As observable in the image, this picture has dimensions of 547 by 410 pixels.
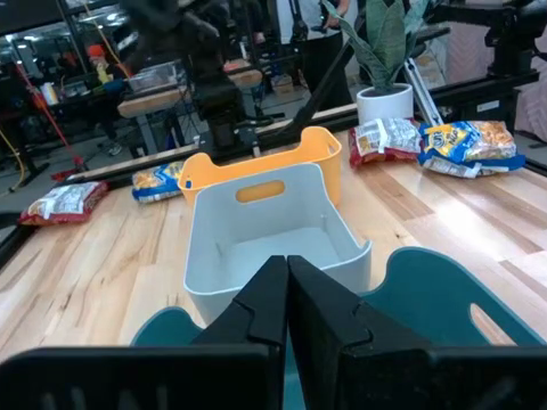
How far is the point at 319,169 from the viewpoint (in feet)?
1.248

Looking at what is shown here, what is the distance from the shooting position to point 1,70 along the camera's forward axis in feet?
12.901

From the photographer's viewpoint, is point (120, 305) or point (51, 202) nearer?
point (120, 305)

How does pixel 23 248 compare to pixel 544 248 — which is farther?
pixel 23 248

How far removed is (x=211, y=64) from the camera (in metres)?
0.625

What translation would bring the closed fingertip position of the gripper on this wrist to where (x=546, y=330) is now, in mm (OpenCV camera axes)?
(195, 72, 168)

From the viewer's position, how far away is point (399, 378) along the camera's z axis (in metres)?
0.042

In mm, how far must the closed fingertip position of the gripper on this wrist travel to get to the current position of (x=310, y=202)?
290

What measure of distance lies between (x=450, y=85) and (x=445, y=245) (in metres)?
0.591

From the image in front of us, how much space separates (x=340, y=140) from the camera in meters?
0.733

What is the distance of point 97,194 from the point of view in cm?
69.9

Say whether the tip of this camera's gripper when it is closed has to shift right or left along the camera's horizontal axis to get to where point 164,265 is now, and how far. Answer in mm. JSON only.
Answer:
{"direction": "left", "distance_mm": 140}

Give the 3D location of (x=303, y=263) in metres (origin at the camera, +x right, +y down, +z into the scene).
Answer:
(0.008, 0.016, 0.100)

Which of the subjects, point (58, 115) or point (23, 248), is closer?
point (23, 248)

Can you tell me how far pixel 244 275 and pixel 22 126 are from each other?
16.895 feet

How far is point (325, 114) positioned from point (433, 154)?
1.184 ft

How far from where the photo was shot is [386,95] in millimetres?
699

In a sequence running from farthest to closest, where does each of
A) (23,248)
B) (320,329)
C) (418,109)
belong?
(418,109)
(23,248)
(320,329)

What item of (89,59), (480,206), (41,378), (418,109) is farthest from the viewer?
(89,59)

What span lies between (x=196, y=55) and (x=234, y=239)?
1.131 ft

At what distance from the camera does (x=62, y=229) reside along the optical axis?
2.045 ft

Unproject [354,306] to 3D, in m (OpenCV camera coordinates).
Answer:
(0.016, 0.020, 0.073)

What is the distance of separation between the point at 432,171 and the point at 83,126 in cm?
491.1

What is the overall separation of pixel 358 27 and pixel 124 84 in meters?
3.981

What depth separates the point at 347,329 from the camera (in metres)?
0.064

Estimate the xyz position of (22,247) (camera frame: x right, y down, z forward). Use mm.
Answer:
(-424, 72, 592)

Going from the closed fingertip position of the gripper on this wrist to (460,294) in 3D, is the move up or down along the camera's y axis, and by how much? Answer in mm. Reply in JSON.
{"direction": "down", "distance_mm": 32}
